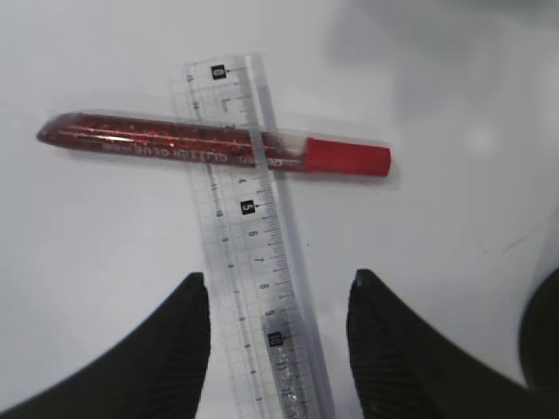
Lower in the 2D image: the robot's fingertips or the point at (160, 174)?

the robot's fingertips

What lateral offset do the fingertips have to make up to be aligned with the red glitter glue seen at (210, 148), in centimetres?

left: 2.3

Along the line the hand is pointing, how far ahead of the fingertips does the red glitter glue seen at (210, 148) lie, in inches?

2.1

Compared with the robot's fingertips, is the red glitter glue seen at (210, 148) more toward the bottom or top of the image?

top

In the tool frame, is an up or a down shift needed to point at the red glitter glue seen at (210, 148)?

up

